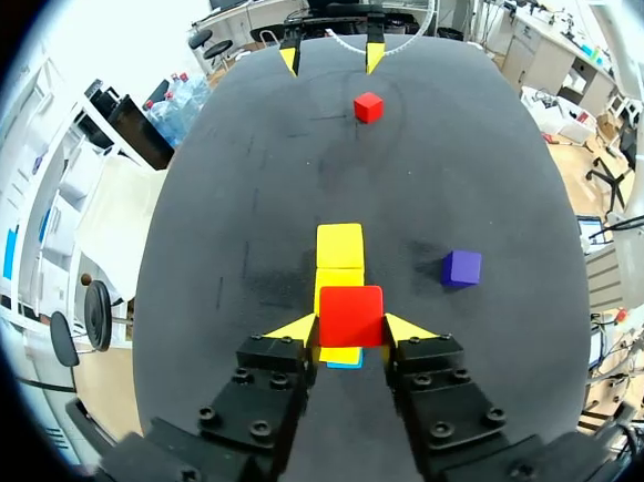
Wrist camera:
<question>Starting at the purple cube at <463, 268> in the picture, which direction, left or right, leads horizontally to the yellow cubes?</question>
<answer>Left.</answer>
<question>If columns are counted from the image's right edge, is the purple cube at <463, 268>'s column number minus the yellow cubes's positive or negative?</question>
<answer>Negative.</answer>
<question>Dragging both straight at the camera, does the red cube at <353, 315> reach it before the yellow cubes?</question>
<answer>Yes.</answer>
